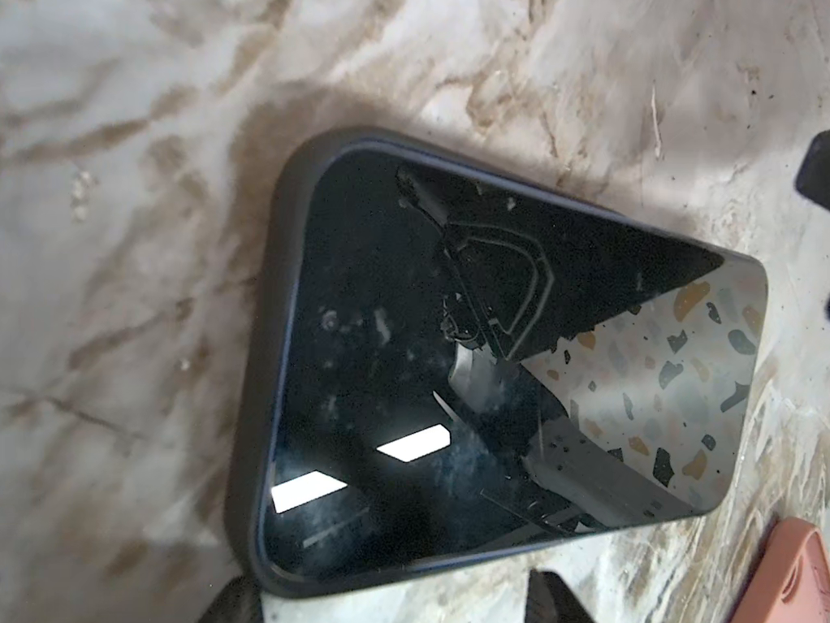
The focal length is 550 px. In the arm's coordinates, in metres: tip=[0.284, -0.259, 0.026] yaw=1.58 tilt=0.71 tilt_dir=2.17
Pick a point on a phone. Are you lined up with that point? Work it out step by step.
Phone: pixel (502, 362)
Where the gripper would land if lowered vertically: (372, 598)
Gap right in the picture ≈ 0.030 m
Gap up in the picture ≈ 0.037 m
Picture right, in the arm's axes = (cos(yaw), sin(yaw)) = (cos(1.58), sin(1.58)) = (-0.009, 1.000)
Picture up, in the arm's axes = (-sin(yaw), cos(yaw)) = (-1.000, -0.009)
Move = gap right * picture right + gap up * picture up = 0.030 * (-0.009, 1.000) + 0.037 * (-1.000, -0.009) = (-0.037, 0.030) m
Target = tip + move = (0.284, -0.259) + (-0.037, 0.030) = (0.247, -0.229) m
Length of the move = sqrt((-0.037)^2 + 0.030^2) = 0.048 m
Lined up (within 0.02 m)? 0.048 >= 0.02, so no
